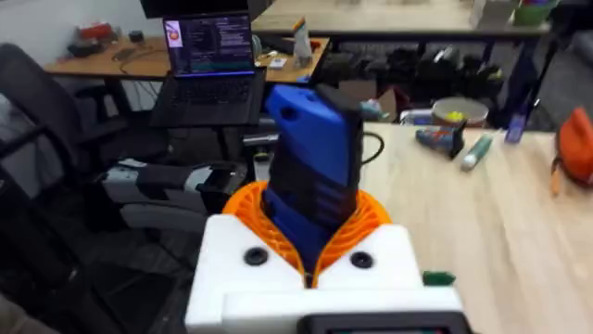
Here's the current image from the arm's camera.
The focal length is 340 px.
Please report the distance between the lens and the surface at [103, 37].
2.05 m

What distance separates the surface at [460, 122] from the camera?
0.89 m

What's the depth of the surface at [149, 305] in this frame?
1.45 m

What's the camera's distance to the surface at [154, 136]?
1.70 m

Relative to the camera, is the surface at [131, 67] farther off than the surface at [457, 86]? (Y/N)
N

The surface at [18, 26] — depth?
1.76 m

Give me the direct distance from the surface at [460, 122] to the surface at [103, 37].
2.09 m

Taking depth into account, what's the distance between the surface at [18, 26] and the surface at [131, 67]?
0.61 m

